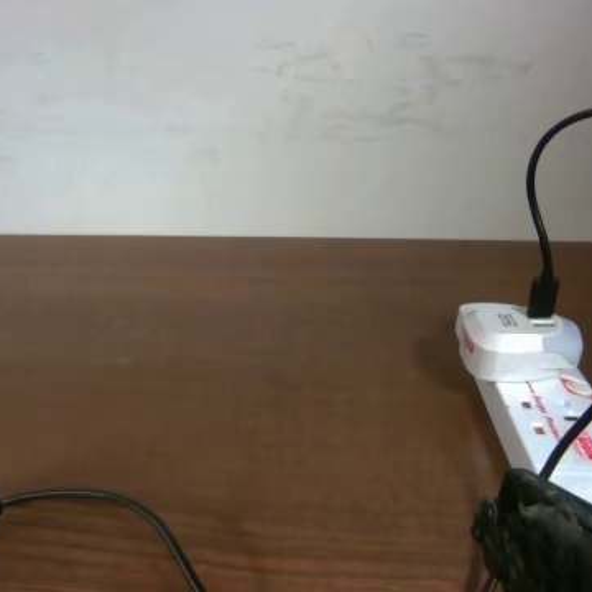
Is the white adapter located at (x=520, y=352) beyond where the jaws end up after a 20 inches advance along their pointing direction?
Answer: no
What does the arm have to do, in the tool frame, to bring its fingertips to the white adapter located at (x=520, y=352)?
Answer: 6.9 inches right, 4.0 inches down, 8.7 inches forward
